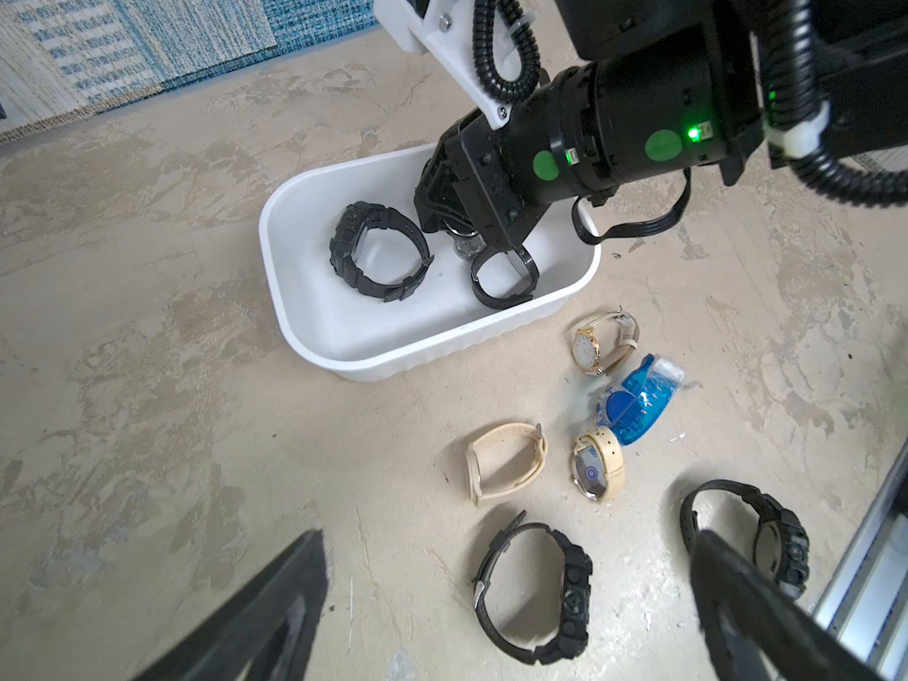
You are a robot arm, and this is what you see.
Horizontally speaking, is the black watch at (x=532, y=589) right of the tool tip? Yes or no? yes
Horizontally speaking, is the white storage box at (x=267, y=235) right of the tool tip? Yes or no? no
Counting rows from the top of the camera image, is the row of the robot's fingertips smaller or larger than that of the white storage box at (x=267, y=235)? larger
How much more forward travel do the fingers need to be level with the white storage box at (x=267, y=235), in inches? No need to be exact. 8 in
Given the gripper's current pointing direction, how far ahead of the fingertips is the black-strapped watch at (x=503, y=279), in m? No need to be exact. 0.27 m
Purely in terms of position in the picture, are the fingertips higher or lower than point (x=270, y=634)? higher
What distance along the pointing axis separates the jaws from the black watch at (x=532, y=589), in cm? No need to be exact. 10 cm
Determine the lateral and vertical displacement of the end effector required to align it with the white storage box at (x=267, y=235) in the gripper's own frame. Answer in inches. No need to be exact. 7 in left and 1 in up
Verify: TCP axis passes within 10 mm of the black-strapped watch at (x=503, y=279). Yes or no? no
